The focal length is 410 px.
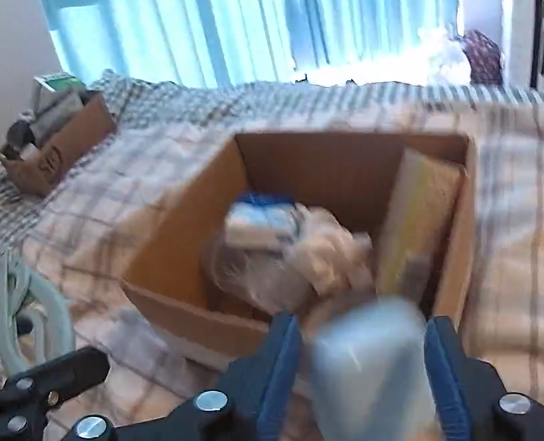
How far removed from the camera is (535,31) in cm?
133.6

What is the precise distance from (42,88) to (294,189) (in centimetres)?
57.4

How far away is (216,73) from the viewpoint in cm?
160.9

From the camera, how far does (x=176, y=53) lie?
1326 millimetres

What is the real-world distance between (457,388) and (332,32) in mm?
2418

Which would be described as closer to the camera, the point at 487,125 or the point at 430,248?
the point at 430,248

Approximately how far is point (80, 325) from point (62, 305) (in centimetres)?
24.0

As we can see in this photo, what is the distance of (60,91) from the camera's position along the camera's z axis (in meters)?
0.657

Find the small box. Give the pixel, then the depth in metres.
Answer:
(56, 151), 0.648 metres

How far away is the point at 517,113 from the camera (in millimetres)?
391

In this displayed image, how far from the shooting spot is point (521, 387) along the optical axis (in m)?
0.221

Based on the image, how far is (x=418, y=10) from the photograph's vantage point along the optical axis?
6.380 feet

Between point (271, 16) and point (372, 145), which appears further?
point (271, 16)

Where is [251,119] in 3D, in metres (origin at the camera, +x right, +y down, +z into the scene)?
(-0.033, -0.148, 0.600)

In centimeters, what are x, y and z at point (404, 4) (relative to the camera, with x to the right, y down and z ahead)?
(67.4, -120.0, 195.5)

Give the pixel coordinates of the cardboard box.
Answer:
(177, 297)

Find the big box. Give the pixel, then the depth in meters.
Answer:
(296, 238), 0.303 meters

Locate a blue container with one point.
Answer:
(368, 381)

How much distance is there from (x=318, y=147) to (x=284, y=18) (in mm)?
2046

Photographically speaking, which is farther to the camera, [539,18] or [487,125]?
[539,18]

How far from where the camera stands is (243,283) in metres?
0.329
